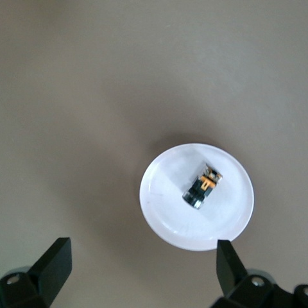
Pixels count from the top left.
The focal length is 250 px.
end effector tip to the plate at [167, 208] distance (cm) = 27.4
